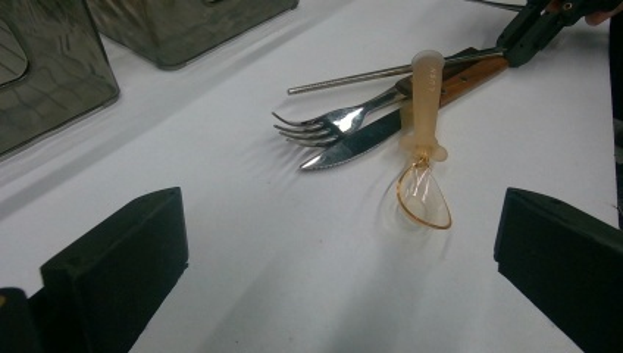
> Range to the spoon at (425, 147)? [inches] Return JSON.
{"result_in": 6.7}
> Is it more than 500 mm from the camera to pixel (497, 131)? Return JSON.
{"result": false}
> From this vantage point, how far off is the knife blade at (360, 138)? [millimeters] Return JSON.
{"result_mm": 182}
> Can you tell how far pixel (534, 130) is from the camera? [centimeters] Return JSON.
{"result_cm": 21.5}
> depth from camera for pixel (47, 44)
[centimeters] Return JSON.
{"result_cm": 14.0}
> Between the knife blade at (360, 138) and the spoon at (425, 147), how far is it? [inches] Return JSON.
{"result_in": 1.4}
